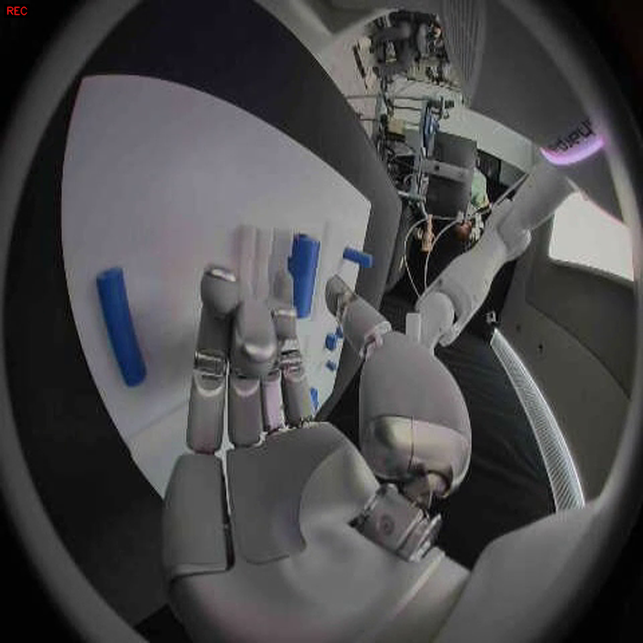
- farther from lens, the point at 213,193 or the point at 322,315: The point at 322,315
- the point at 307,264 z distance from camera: 14.8cm
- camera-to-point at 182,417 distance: 11.4cm
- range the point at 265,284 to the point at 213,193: 7.4cm
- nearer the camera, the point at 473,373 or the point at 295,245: The point at 295,245
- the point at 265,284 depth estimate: 15.0cm
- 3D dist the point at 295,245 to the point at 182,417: 14.7cm
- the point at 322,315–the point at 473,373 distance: 210.0cm
